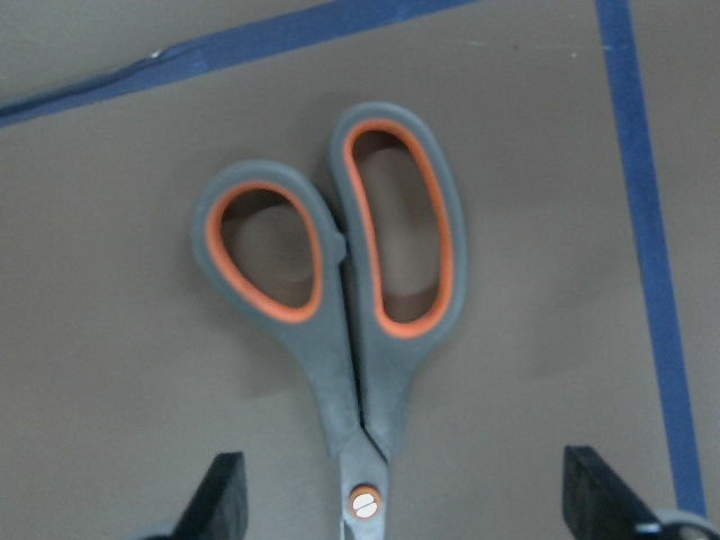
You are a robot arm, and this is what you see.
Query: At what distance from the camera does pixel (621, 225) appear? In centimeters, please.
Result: 16.5 centimeters.
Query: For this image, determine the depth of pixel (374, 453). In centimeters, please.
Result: Looks like 16.8 centimeters.
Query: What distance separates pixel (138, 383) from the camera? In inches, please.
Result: Somewhere near 6.5 inches.
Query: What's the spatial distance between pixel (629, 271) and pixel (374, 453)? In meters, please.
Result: The distance is about 0.101 meters.
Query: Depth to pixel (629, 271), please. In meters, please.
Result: The depth is 0.167 meters.
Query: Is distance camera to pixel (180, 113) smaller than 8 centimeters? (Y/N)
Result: N
